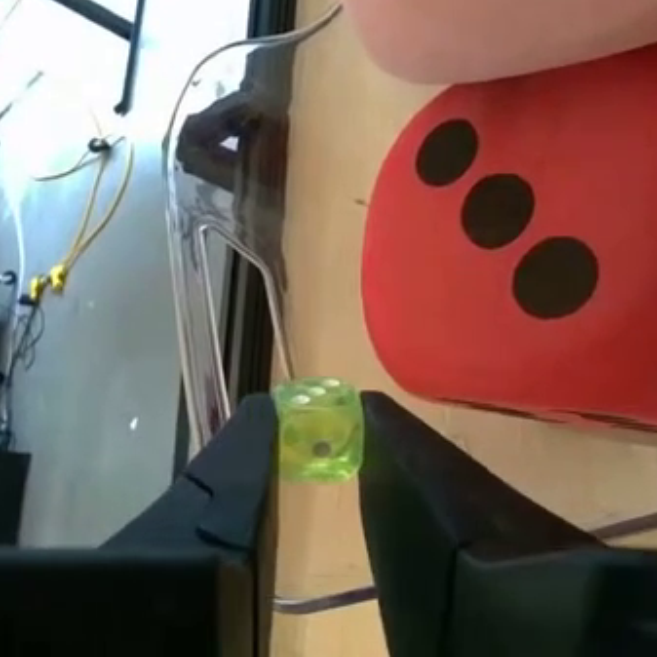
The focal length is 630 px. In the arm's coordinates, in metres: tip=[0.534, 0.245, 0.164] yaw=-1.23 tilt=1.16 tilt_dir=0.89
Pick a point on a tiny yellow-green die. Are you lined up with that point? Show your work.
Tiny yellow-green die: pixel (318, 429)
Where the gripper would land if lowered vertically: (632, 533)
Gap right in the image ≈ 0.008 m, after correcting for the viewing angle (in raw pixels, the point is left of the landing spot)
Gap up in the image ≈ -0.006 m, after correcting for the viewing angle (in raw pixels, the point is above the landing spot)
Image right, in the arm's axes = (cos(yaw), sin(yaw)) = (cos(-1.23), sin(-1.23)) = (0.334, -0.942)
Image up, in the arm's axes = (-sin(yaw), cos(yaw)) = (0.942, 0.334)
Move = gap right · image right + gap up · image up = 0.008 · (0.334, -0.942) + (-0.006) · (0.942, 0.334) = (-0.003, -0.010) m
Target = tip + move = (0.534, 0.245) + (-0.003, -0.010) = (0.531, 0.235) m
Distance to move = √((-0.003)² + (-0.010)²) = 0.010 m
Lined up (within 0.02 m)? 0.010 < 0.02, so yes
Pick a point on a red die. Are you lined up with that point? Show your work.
Red die: pixel (589, 248)
Where the gripper would land if lowered vertically: (632, 533)
Gap right in the image ≈ 0.041 m, after correcting for the viewing angle (in raw pixels, the point is left of the landing spot)
Gap up in the image ≈ 0.034 m
Image right, in the arm's axes = (cos(yaw), sin(yaw)) = (cos(-1.23), sin(-1.23)) = (0.334, -0.942)
Image up, in the arm's axes = (-sin(yaw), cos(yaw)) = (0.942, 0.334)
Move = gap right · image right + gap up · image up = 0.041 · (0.334, -0.942) + 0.034 · (0.942, 0.334) = (0.046, -0.027) m
Target = tip + move = (0.534, 0.245) + (0.046, -0.027) = (0.580, 0.218) m
Distance to move = √(0.046² + (-0.027)²) = 0.053 m
Lined up (within 0.02 m)? 0.053 ≥ 0.02, so no
